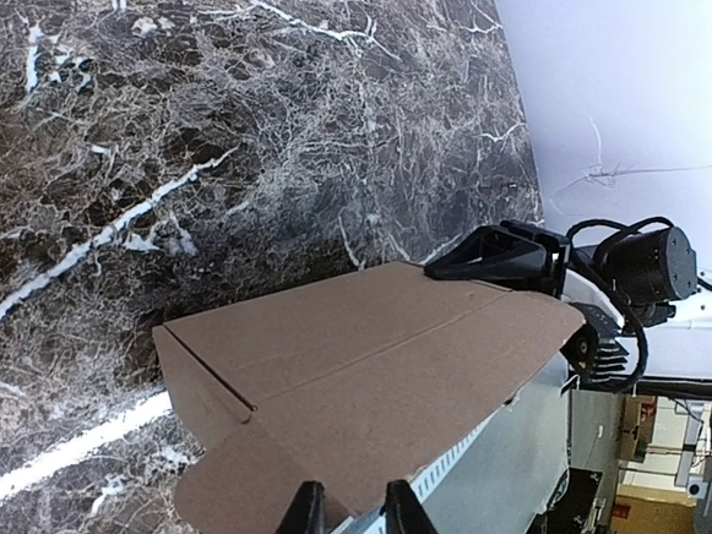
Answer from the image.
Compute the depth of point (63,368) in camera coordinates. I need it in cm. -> Close to 17.0 centimeters.
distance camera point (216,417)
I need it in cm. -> Looks like 14.4 centimeters.
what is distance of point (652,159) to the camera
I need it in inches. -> It's about 23.0 inches away.
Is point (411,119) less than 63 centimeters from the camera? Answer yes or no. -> yes
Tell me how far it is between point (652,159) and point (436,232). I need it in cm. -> Estimated: 48.7 centimeters.
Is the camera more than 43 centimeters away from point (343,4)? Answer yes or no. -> no
